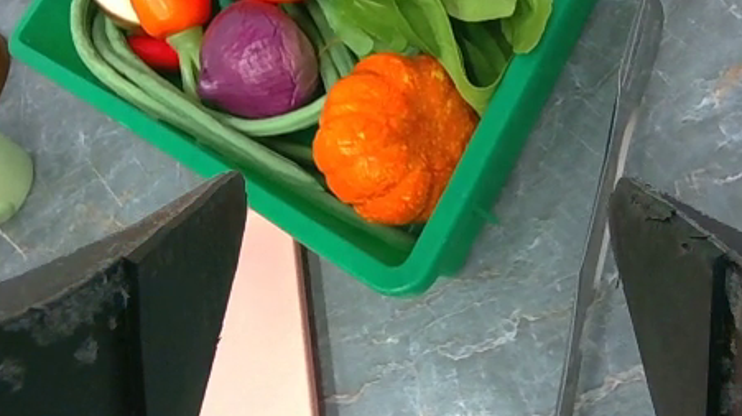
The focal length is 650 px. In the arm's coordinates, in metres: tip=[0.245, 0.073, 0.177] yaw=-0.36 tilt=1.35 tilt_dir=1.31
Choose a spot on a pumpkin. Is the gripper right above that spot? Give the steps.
Pumpkin: pixel (397, 127)
Where the gripper would land: (581, 298)
Gap right in the image ~ -0.054 m
Gap up in the image ~ 0.064 m
Image right, in the arm's axes = (cos(yaw), sin(yaw)) = (cos(-0.36), sin(-0.36)) = (0.936, -0.352)
Image up, in the arm's axes = (-sin(yaw), cos(yaw)) = (0.352, 0.936)
Move = gap right * image right + gap up * image up = -0.054 * (0.936, -0.352) + 0.064 * (0.352, 0.936) = (-0.028, 0.079) m
Target = tip + move = (0.245, 0.073) + (-0.028, 0.079) = (0.217, 0.152) m
Length of the move = sqrt((-0.028)**2 + 0.079**2) = 0.084 m
Lined up (within 0.02 m)? 0.084 >= 0.02, so no
